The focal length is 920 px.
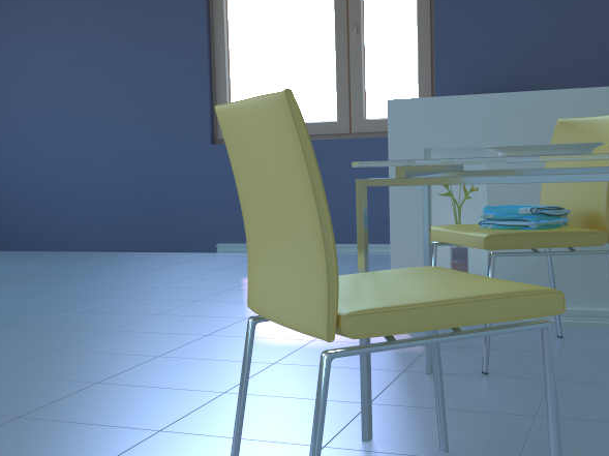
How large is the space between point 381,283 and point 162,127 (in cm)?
465

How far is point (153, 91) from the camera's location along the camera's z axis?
240 inches

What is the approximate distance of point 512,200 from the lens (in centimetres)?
320

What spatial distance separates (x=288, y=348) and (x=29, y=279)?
243cm

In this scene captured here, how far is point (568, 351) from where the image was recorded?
2.80 m

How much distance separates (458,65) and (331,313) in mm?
4281

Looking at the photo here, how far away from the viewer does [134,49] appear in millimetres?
6108

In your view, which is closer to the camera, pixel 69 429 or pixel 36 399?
pixel 69 429

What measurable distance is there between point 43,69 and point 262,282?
5269mm

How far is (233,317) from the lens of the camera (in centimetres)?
351

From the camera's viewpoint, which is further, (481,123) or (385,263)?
(385,263)

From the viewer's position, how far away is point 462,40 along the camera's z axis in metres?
5.39

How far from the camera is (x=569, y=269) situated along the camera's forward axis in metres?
3.16

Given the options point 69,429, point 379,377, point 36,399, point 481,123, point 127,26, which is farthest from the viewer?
point 127,26

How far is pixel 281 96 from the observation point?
1.32 m

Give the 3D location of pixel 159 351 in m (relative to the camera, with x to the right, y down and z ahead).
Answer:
(-0.47, 0.40, 2.92)

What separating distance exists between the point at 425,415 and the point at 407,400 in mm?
132

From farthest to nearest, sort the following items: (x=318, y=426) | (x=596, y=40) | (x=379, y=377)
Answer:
(x=596, y=40) → (x=379, y=377) → (x=318, y=426)

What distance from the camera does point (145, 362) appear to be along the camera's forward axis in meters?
2.76

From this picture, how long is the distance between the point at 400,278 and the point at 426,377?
89 cm

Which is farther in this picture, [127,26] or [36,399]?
[127,26]

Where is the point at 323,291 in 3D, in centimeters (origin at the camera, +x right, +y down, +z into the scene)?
(3, 9, 135)

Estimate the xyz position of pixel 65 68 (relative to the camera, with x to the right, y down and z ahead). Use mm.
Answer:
(-1663, -1109, 6304)
